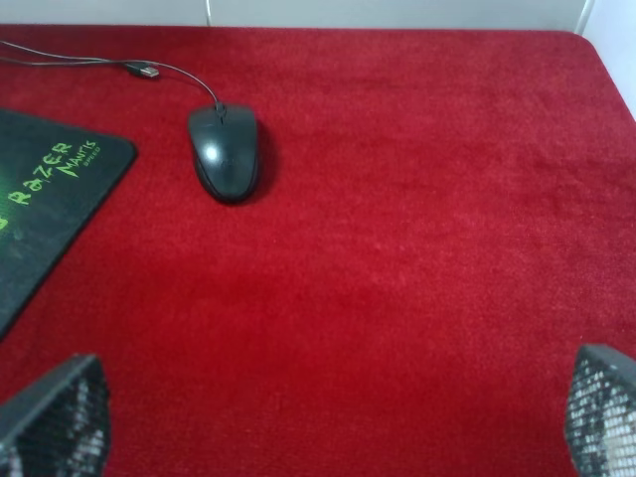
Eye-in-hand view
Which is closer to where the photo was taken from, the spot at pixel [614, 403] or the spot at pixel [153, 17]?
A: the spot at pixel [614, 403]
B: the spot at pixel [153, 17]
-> A
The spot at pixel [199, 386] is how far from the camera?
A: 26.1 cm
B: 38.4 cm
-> B
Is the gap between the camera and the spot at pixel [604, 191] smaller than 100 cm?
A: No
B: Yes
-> B
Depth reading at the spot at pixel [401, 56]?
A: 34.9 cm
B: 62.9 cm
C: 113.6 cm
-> B
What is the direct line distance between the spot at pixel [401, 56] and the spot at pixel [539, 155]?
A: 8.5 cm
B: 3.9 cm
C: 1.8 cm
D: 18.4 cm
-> D
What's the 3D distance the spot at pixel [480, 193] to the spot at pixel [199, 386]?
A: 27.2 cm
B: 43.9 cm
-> A
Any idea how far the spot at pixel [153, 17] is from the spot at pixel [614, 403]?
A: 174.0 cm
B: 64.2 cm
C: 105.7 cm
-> B
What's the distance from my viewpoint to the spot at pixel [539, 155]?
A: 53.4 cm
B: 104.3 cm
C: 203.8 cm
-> A
